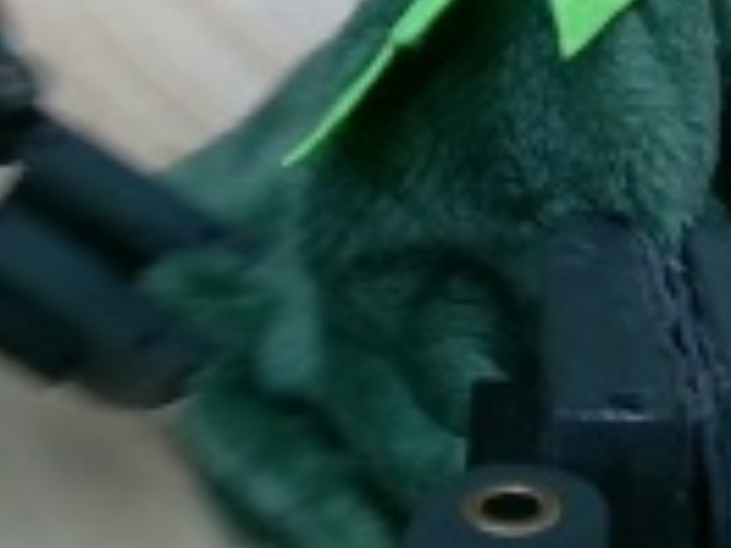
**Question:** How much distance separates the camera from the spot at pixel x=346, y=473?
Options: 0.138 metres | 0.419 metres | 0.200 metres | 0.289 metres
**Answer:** 0.138 metres

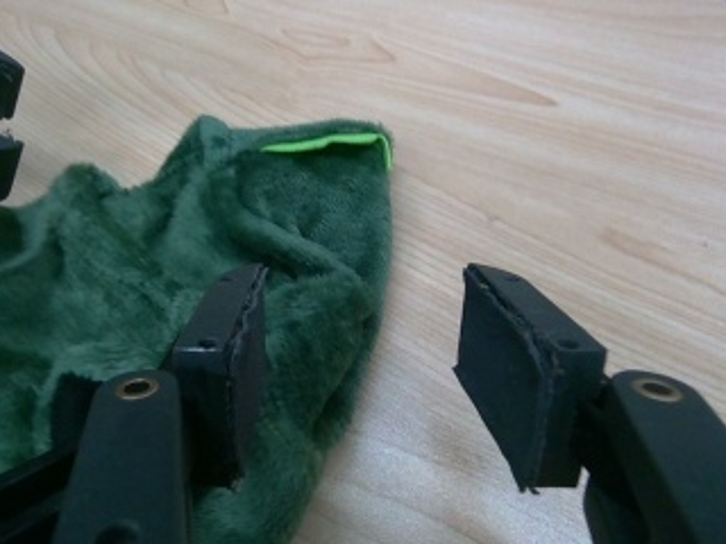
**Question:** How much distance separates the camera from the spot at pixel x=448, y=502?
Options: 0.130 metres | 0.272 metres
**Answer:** 0.130 metres

